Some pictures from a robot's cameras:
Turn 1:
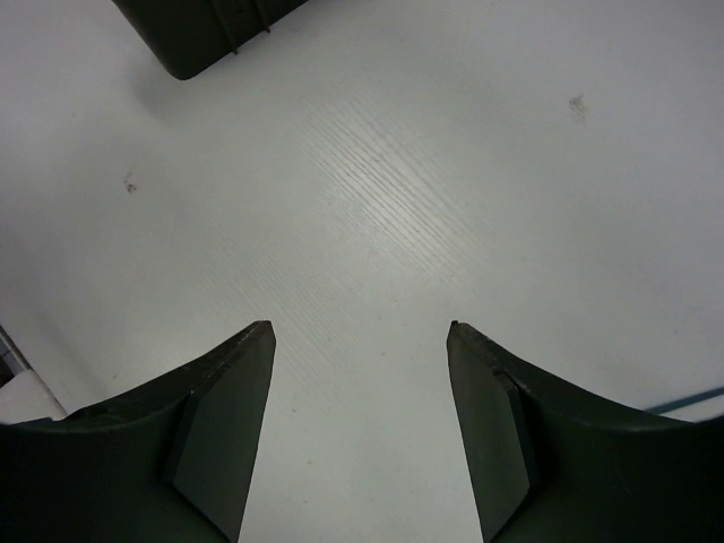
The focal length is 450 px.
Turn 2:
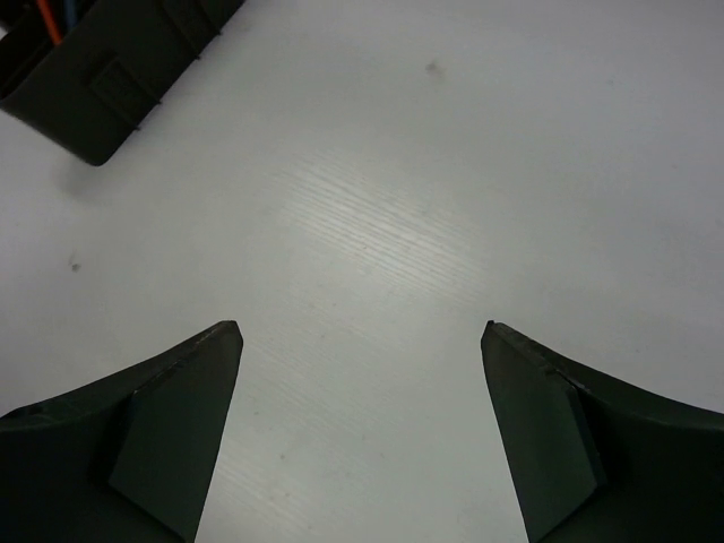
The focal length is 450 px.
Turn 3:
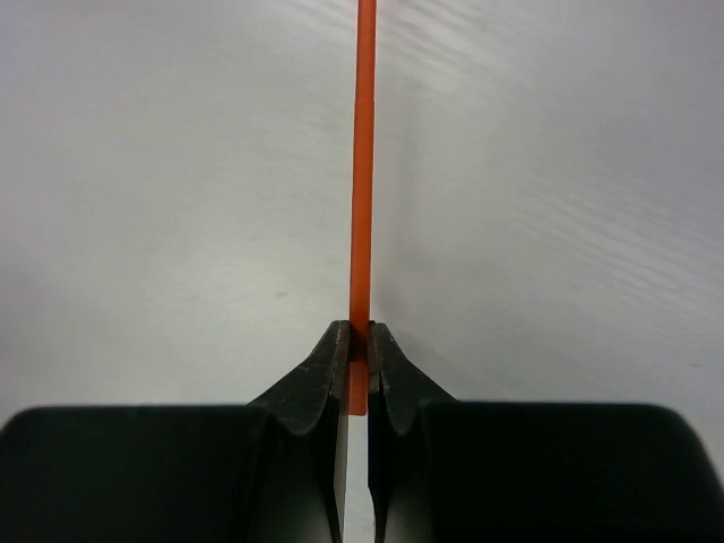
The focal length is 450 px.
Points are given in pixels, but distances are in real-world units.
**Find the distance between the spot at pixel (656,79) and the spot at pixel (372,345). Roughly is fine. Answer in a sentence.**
The Euclidean distance from the spot at pixel (656,79) to the spot at pixel (372,345) measures 127 mm.

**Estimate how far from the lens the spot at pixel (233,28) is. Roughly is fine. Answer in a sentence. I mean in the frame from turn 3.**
Looking through the camera, the spot at pixel (233,28) is about 166 mm away.

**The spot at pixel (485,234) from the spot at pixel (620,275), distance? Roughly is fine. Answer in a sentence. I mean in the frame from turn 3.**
In the real scene, the spot at pixel (485,234) and the spot at pixel (620,275) are separated by 49 mm, point to point.

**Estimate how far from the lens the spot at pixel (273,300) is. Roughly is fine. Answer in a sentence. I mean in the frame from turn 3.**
The z-distance from the camera to the spot at pixel (273,300) is 184 mm.

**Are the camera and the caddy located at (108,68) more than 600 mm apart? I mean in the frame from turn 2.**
Nope

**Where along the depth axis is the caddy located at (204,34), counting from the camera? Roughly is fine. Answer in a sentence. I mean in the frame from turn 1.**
Seen from the camera, the caddy located at (204,34) lies at a depth of 331 mm.

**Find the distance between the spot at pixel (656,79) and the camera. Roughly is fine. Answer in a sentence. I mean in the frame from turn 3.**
The depth of the spot at pixel (656,79) is 144 mm.

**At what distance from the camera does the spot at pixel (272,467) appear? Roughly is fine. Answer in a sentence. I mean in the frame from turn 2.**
From the look of it, the spot at pixel (272,467) is 308 mm from the camera.

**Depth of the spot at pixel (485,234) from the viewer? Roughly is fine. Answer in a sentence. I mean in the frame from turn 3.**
Seen from the camera, the spot at pixel (485,234) lies at a depth of 164 mm.

